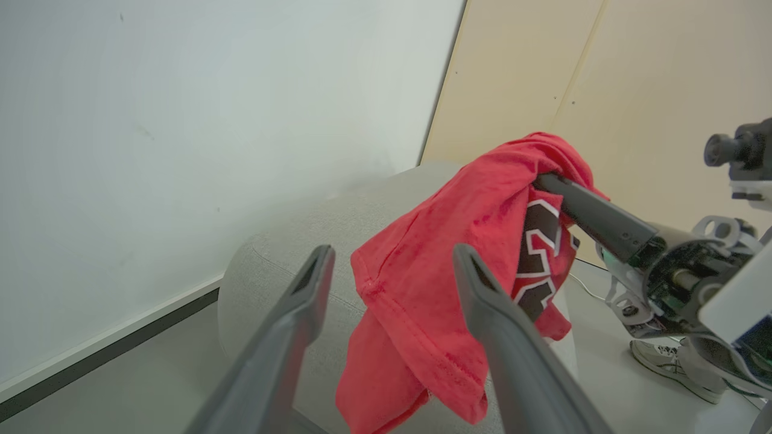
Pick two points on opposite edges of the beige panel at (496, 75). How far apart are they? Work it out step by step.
Actual span ≈ 57.1 cm
Endpoints: (449, 62), (563, 95)
Span in pixels = √((563 - 449)² + (95 - 62)²) = 119 px
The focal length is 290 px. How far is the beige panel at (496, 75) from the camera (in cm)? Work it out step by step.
Distance = focal length · actual span / span in pixels = 290 · 57.1 / 119 = 139.2 cm
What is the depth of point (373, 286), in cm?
17.4
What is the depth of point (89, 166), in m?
0.412
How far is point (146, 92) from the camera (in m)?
0.442
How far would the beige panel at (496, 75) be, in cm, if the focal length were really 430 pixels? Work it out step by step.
Distance = focal length · actual span / span in pixels = 430 · 57.1 / 119 = 206.3 cm
